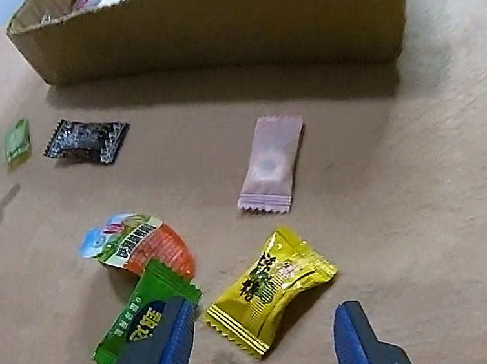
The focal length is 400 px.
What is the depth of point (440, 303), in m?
0.129
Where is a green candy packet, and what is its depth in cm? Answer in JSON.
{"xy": [19, 139], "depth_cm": 24.4}
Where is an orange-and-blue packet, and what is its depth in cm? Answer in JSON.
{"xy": [142, 242], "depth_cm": 15.4}
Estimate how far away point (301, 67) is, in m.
0.204
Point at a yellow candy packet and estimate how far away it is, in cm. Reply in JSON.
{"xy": [270, 291], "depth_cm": 13.7}
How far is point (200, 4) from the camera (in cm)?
17.0
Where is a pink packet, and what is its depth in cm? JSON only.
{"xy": [272, 173], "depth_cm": 17.2}
